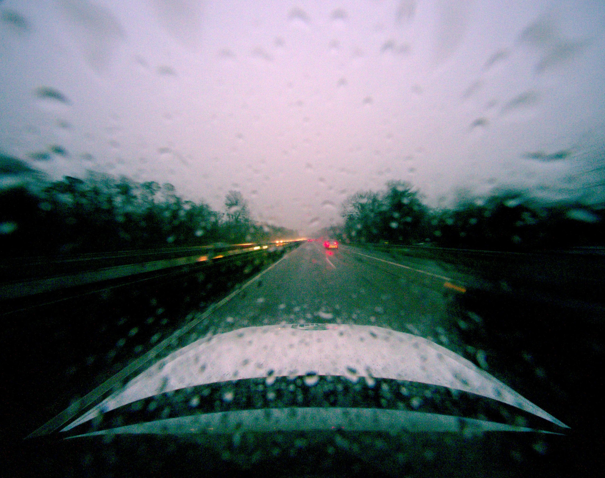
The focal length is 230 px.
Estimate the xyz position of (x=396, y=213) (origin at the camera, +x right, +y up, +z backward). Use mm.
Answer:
(23164, 6194, -58462)

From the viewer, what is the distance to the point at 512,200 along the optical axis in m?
19.8

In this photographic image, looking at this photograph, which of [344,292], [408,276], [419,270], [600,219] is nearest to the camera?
[344,292]

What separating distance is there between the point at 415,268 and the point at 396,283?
445 cm

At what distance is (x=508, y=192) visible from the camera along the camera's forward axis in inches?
755

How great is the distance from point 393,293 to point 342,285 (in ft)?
5.22

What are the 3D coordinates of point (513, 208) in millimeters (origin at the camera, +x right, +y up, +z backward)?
(17492, 2443, -19123)

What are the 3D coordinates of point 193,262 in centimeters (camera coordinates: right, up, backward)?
(-332, -71, -664)

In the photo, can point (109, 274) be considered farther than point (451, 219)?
No

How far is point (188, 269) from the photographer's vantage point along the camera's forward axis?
6497 millimetres

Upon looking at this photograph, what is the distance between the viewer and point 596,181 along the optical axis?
12.6 meters

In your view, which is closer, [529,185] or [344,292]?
[344,292]

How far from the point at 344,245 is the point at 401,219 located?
3532cm

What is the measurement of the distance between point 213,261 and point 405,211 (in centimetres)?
5958

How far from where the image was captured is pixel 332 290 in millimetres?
6821

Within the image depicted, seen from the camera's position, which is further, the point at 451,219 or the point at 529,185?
the point at 451,219

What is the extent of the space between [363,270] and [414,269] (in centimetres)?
247

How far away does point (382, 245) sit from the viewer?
3060 cm

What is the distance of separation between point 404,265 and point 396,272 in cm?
283

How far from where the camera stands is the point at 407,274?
371 inches

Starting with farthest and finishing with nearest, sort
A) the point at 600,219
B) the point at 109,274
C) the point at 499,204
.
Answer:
the point at 499,204 → the point at 600,219 → the point at 109,274

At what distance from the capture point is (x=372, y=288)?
22.6 feet

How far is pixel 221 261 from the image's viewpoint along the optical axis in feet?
29.0
